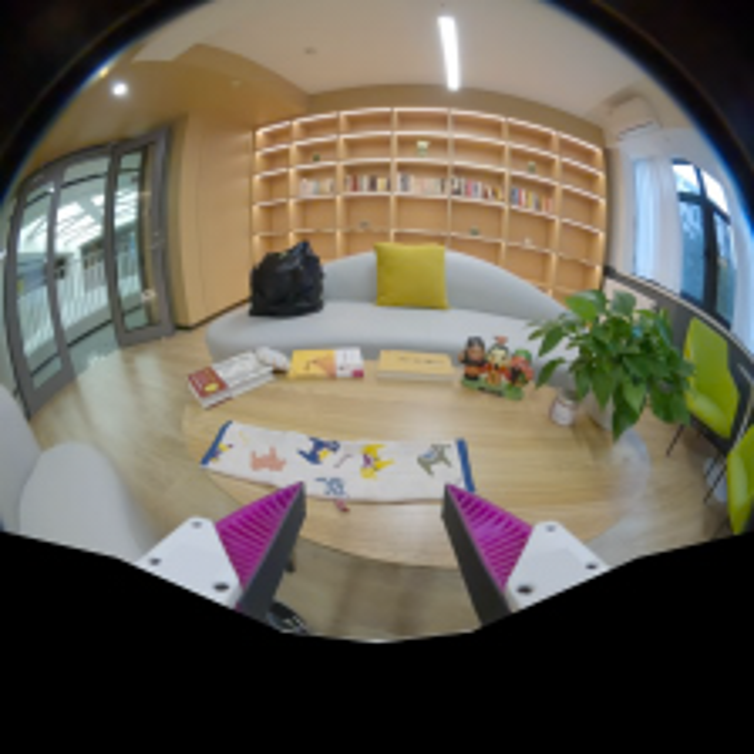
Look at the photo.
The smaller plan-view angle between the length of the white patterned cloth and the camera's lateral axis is 3 degrees.
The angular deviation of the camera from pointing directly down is 61 degrees.
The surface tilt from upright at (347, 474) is 89 degrees.
